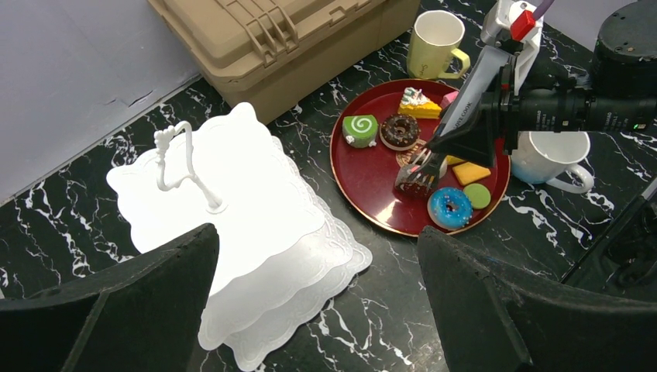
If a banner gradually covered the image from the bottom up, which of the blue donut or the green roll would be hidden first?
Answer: The blue donut
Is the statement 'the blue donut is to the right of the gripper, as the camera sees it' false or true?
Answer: True
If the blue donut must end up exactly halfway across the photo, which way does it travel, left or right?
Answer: Left
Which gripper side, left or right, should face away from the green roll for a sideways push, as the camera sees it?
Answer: Left
